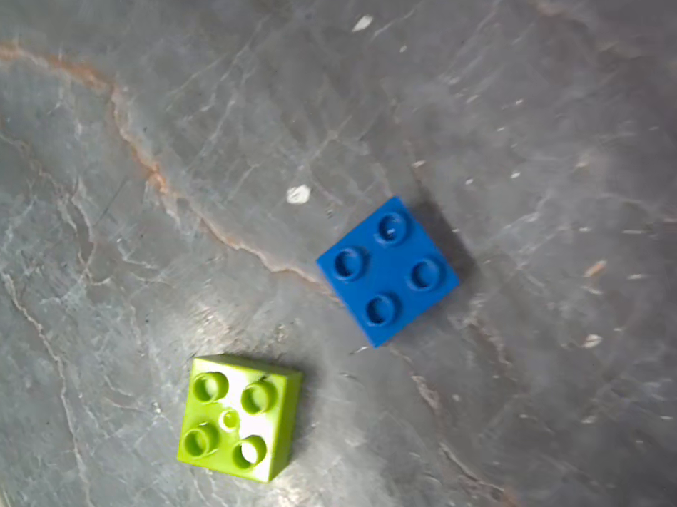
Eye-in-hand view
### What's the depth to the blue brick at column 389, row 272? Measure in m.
0.143 metres

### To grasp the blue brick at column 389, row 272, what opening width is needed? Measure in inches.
1.2 inches

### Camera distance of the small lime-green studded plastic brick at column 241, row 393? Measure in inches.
5.8 inches

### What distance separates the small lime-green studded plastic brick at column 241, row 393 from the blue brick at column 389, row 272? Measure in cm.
5.7 centimetres

